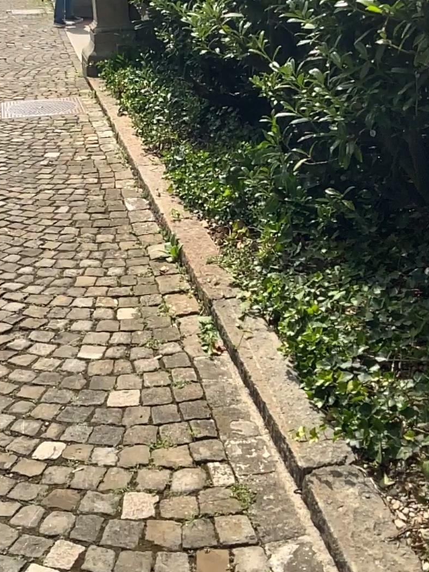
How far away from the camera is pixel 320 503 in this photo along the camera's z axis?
7.25 feet

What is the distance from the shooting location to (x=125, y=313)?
11.1 ft

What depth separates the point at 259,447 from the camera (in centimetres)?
251

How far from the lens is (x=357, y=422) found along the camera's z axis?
244cm

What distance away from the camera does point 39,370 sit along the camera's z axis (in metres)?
2.97

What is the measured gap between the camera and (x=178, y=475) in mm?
2414

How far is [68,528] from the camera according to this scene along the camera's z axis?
2.22 m

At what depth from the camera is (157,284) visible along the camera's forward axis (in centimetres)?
361

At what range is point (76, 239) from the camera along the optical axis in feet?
13.5
